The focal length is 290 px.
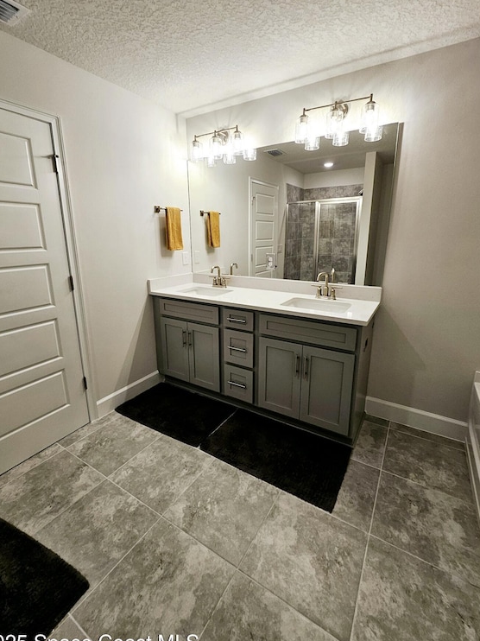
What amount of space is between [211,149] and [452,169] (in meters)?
1.85

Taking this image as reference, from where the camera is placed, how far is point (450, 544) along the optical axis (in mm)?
1376

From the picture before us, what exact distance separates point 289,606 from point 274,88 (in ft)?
9.88

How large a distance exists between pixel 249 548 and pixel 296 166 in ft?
8.01

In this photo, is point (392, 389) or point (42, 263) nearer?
point (42, 263)

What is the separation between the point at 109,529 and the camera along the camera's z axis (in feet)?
4.78

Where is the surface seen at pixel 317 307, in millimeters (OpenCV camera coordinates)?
(578, -102, 2179)

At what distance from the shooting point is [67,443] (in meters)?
2.05

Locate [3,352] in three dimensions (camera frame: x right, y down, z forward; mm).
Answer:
(-1382, 177, 1722)

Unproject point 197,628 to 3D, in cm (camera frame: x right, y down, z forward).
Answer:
(-15, 110, 110)

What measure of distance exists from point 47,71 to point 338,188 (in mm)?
2013

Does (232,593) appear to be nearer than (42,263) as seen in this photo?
Yes

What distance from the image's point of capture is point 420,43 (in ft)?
5.38

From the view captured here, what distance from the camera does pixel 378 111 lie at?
6.09 ft

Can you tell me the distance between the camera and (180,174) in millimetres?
2681

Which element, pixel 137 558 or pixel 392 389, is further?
pixel 392 389

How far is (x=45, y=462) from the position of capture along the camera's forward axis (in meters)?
1.89

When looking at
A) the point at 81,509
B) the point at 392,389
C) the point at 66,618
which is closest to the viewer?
the point at 66,618

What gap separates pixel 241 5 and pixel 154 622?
105 inches

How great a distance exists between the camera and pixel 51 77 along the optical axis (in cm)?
171

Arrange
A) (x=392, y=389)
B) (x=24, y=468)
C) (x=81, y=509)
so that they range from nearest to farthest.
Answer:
(x=81, y=509), (x=24, y=468), (x=392, y=389)

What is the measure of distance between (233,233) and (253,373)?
1.31m

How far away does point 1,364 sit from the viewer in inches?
67.7
